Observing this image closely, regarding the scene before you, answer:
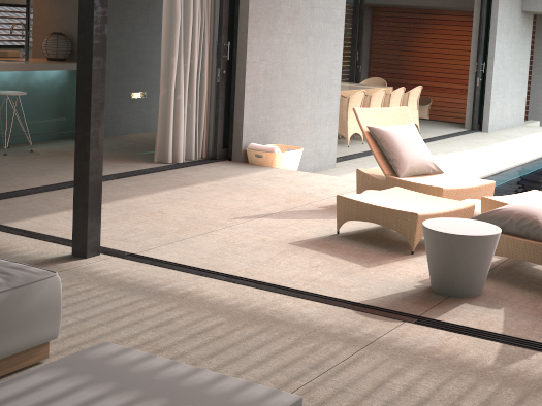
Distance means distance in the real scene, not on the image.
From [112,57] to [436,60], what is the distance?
12.5 metres

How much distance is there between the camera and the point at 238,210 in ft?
24.6

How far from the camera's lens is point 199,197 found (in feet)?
26.1

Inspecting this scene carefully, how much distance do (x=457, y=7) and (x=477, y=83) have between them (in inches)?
99.7

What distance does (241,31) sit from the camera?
383 inches

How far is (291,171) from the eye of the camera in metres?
9.52

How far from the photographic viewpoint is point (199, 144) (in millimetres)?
9889

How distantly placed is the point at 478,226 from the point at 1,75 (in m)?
6.32

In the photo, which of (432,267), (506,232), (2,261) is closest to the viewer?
(2,261)

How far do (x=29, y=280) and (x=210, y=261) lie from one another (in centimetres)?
209

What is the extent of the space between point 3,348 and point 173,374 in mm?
866

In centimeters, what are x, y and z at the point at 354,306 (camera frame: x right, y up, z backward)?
(46, -57, -504)

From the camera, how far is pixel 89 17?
551 cm

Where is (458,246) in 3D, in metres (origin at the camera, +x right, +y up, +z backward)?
(1.09, -0.25, -5.25)

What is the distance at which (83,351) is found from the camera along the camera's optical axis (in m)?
3.56

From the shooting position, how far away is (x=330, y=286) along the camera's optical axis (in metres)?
5.47

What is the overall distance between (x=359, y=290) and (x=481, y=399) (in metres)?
1.63

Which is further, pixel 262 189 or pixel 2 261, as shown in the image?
pixel 262 189

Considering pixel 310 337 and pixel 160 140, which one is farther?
pixel 160 140

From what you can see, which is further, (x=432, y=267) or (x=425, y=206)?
(x=425, y=206)

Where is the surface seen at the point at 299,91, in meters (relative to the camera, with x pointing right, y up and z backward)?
(0.34, 1.33, -10.78)

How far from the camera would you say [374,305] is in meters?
5.15

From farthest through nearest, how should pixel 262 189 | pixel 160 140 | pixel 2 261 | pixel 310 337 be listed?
1. pixel 160 140
2. pixel 262 189
3. pixel 310 337
4. pixel 2 261
